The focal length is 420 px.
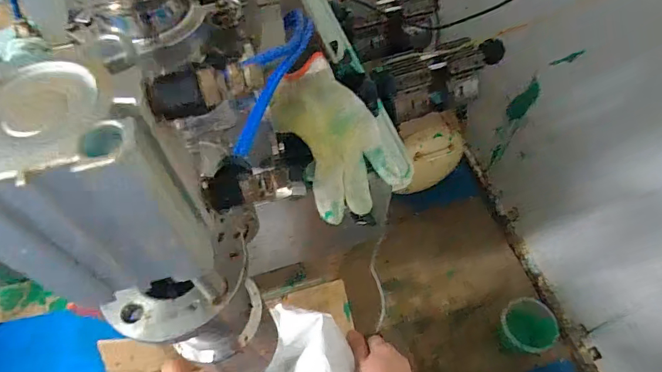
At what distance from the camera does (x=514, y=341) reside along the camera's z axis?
3.748ft

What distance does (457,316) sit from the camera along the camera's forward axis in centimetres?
115.8

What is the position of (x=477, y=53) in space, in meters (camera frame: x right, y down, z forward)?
(0.358, -0.324, 1.033)

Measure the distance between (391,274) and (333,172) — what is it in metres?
1.146

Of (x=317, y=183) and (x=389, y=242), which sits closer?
(x=317, y=183)

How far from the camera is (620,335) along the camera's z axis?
1.042 metres

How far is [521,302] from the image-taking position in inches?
45.33

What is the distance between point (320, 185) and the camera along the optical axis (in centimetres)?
37.2

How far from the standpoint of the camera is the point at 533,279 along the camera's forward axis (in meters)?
1.254

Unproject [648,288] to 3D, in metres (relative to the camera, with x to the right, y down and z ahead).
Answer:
(0.708, 0.228, 0.942)

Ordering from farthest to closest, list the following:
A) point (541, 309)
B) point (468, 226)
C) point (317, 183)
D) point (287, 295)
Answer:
point (468, 226) → point (541, 309) → point (287, 295) → point (317, 183)

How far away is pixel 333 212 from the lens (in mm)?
380

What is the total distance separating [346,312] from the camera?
1061 mm

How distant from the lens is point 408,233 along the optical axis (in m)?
1.468

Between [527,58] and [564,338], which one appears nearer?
[527,58]

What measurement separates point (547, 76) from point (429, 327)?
2.373 feet

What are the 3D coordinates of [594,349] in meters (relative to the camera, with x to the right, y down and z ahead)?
(0.694, 0.433, 1.114)

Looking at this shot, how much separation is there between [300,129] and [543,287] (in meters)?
1.125

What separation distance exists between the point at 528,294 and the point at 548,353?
0.185 m

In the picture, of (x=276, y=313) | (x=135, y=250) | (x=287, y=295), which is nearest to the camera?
(x=135, y=250)

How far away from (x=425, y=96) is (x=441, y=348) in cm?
67.5

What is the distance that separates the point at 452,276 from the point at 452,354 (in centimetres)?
30.7

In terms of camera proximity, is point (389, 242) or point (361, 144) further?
point (389, 242)
